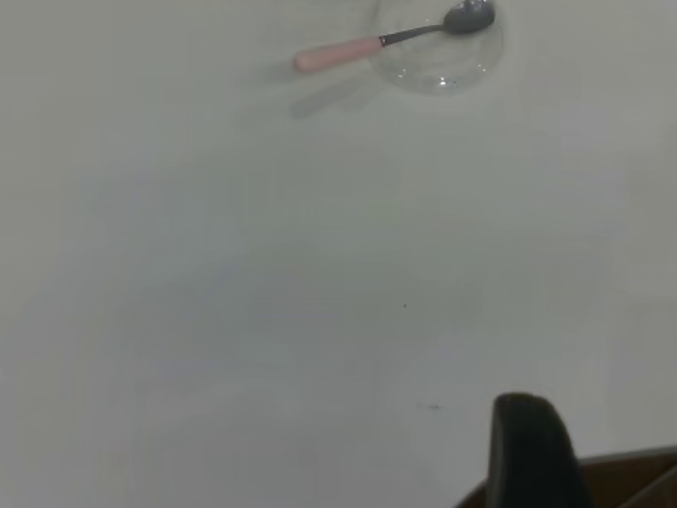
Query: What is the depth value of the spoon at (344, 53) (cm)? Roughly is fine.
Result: ~56 cm
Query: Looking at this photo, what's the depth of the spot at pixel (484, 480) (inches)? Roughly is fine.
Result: ~18 in
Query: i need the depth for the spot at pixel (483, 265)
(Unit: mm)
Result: ~503 mm
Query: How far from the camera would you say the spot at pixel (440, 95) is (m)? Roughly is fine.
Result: ~0.55 m
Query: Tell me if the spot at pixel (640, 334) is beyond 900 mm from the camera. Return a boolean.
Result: false
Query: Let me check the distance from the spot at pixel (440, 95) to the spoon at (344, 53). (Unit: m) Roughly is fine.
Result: ~0.07 m
